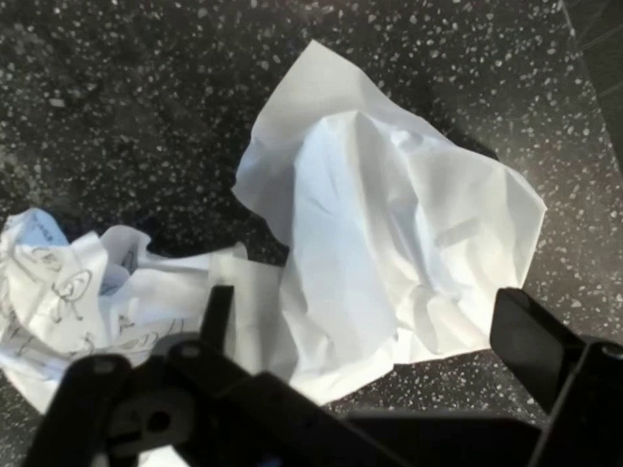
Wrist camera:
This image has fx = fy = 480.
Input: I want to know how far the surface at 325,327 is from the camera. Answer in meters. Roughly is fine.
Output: 0.16 m.
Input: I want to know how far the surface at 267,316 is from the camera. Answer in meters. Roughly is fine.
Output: 0.17 m.
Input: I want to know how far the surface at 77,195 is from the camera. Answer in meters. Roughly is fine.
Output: 0.19 m.
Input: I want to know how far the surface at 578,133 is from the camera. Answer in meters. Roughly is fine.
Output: 0.19 m.
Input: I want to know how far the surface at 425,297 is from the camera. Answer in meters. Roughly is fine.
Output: 0.18 m.
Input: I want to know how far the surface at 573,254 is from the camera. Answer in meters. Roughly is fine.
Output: 0.21 m.
